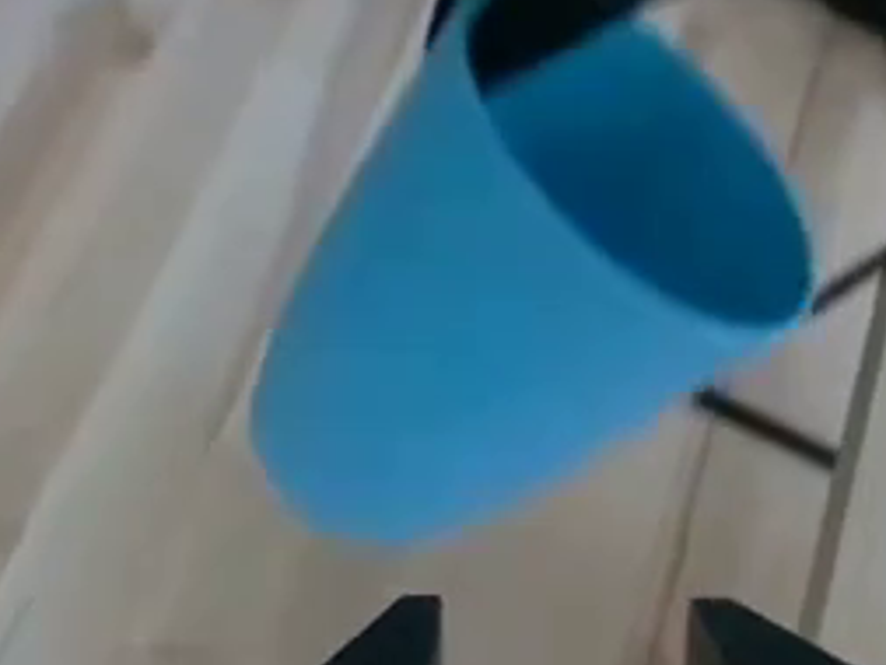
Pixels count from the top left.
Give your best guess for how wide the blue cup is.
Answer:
64 mm.
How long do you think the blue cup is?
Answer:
111 mm.
